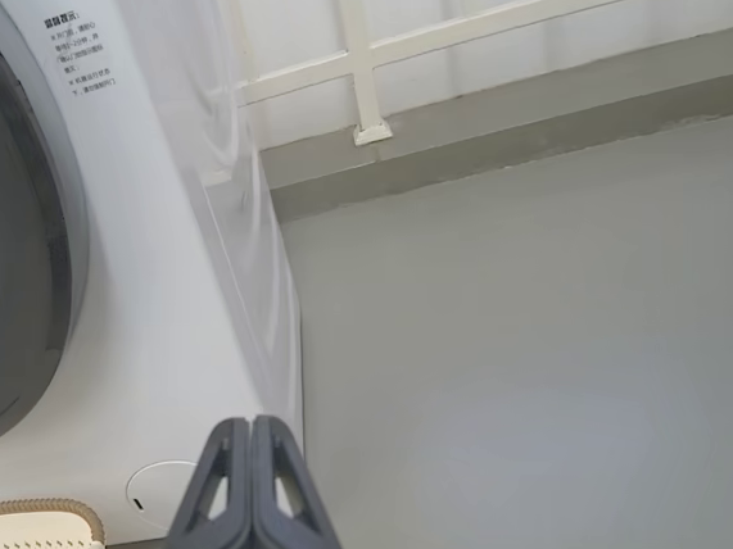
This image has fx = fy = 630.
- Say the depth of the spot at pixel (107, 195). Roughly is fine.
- 40 cm
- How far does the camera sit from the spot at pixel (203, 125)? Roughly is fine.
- 49 cm
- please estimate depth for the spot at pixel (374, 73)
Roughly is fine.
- 115 cm
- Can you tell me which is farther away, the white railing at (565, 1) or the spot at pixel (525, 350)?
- The white railing at (565, 1)
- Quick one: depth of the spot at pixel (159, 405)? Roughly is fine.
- 49 cm
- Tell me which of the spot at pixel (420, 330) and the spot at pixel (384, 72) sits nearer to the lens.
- The spot at pixel (420, 330)
